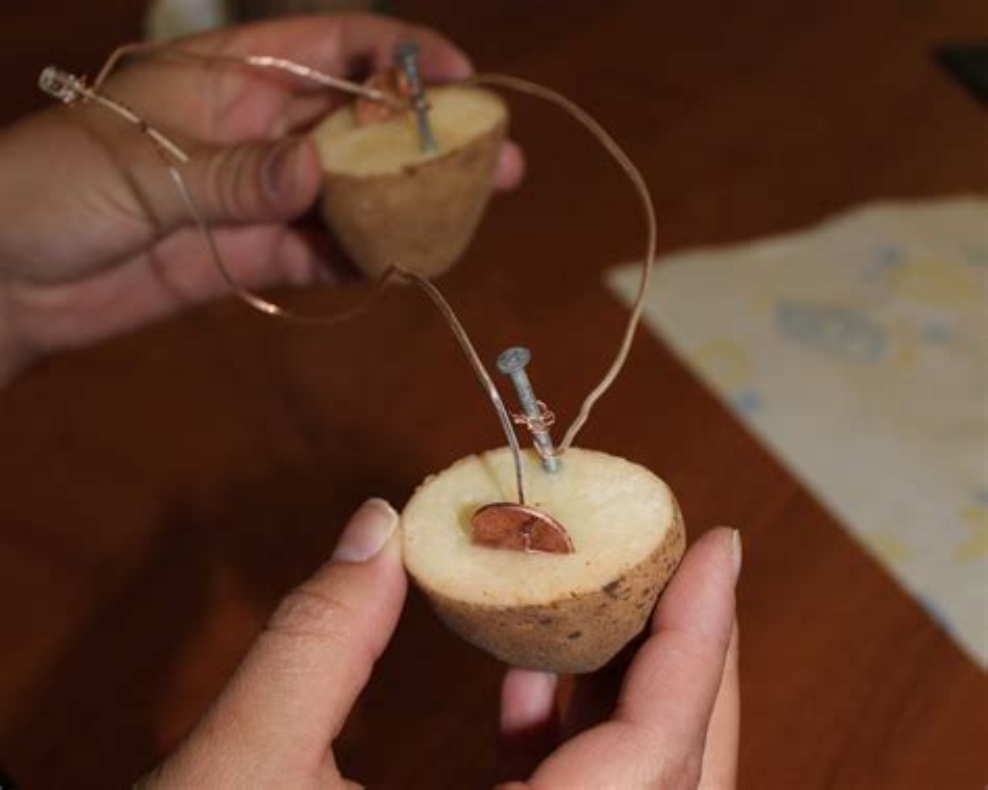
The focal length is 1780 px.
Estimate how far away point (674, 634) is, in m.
0.33
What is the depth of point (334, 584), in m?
0.33
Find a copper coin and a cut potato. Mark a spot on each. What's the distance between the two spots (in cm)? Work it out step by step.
Copper coin: pixel (520, 530), depth ≈ 33.2 cm
Cut potato: pixel (538, 582), depth ≈ 32.9 cm
Gap in the image plane ≈ 1.0 cm
Depth gap = 33.2 - 32.9 = 0.3 cm
Total distance = √(gap in the image plane² + depth gap²) = √(1.0² + 0.3²) = 1.0 cm
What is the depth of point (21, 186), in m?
0.47
